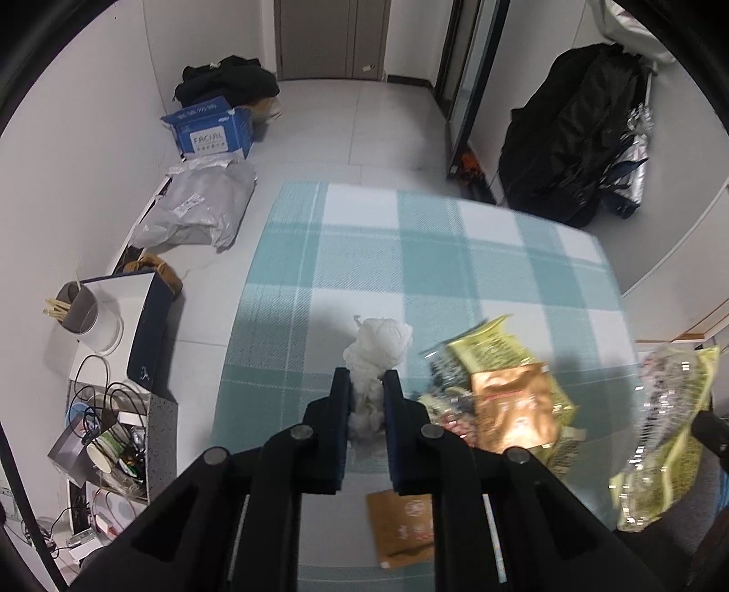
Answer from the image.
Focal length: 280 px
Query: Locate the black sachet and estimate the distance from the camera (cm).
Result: I can't see the black sachet here.
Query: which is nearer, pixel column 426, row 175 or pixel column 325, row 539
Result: Pixel column 325, row 539.
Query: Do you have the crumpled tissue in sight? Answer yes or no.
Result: Yes.
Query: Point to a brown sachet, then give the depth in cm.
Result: column 401, row 528, 14.7 cm
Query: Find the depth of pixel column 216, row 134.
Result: 84.3 cm.
